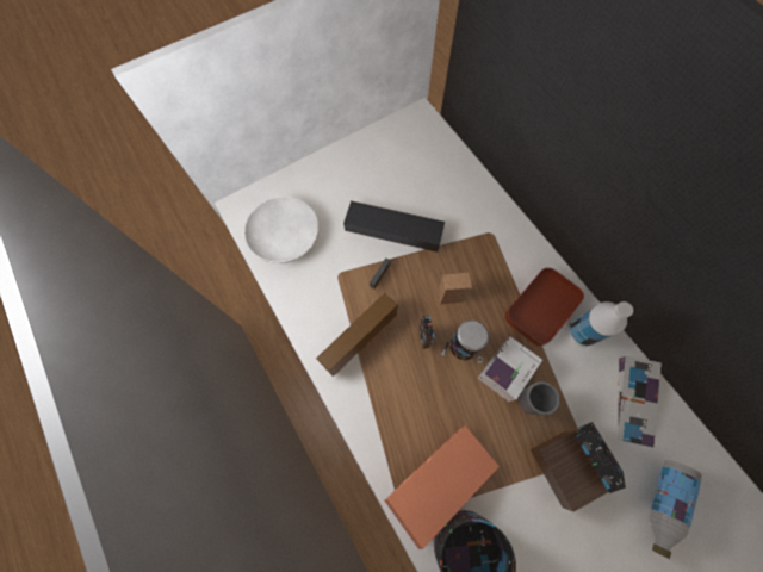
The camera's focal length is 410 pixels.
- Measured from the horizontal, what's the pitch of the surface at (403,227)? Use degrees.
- 0 degrees
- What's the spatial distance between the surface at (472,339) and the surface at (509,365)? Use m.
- 0.11 metres
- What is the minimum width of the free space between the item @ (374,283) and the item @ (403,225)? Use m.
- 0.06 metres
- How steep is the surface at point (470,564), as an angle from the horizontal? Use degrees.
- 0 degrees
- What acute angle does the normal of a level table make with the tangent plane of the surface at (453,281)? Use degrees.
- 89 degrees
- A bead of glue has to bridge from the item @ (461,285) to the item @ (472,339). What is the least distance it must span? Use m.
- 0.08 metres
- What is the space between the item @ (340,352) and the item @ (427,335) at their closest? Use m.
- 0.06 metres
